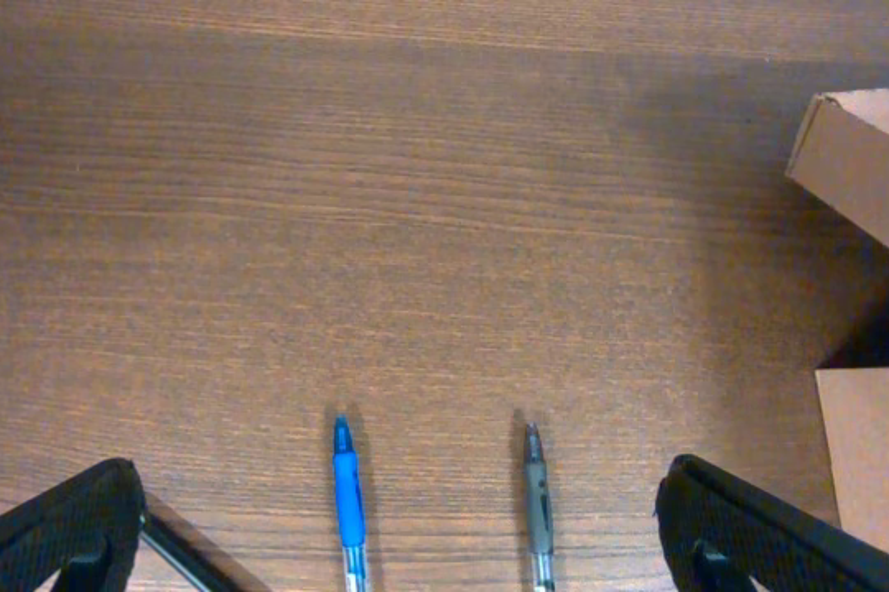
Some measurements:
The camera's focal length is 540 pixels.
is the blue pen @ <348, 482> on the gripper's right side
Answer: No
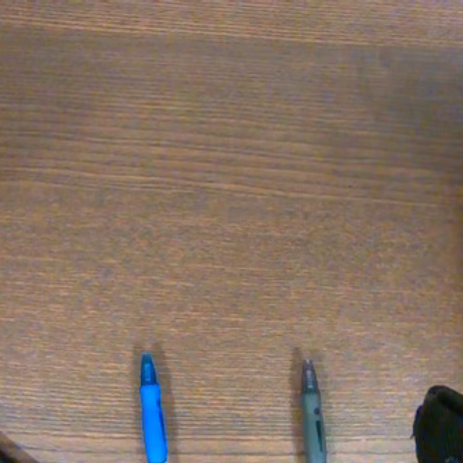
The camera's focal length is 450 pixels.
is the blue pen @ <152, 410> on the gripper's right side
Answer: No
